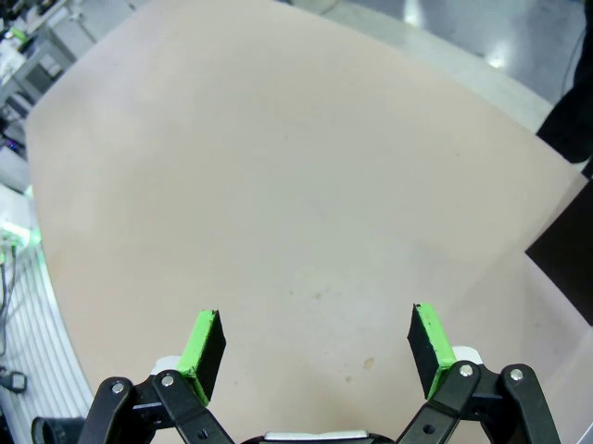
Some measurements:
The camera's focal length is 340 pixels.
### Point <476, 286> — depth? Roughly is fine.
From the lens, point <476, 286> is about 28 centimetres away.

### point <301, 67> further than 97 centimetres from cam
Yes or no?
No.

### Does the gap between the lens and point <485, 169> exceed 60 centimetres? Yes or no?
No.

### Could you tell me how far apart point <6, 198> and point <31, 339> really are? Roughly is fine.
Between point <6, 198> and point <31, 339>, the distance is 34 centimetres.

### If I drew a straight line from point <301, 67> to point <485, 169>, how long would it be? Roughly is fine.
Measured in 3D, the distance from point <301, 67> to point <485, 169> is 29 centimetres.

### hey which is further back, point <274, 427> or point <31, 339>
Out of point <274, 427> and point <31, 339>, the one further from the camera is point <31, 339>.

